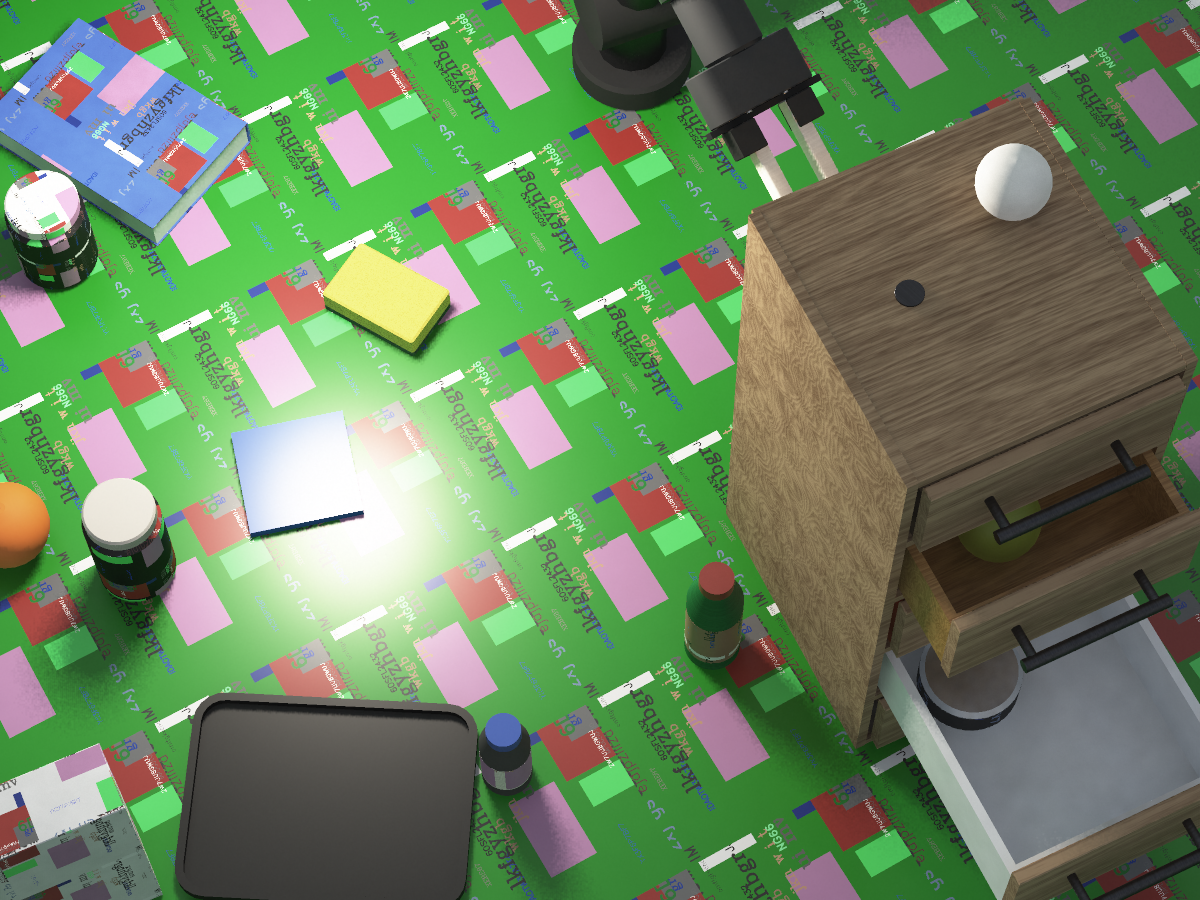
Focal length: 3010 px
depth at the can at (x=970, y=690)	2.46 meters
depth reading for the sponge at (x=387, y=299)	2.76 meters
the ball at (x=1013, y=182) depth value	2.18 meters
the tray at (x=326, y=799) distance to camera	2.58 meters
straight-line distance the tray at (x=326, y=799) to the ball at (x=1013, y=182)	0.83 meters
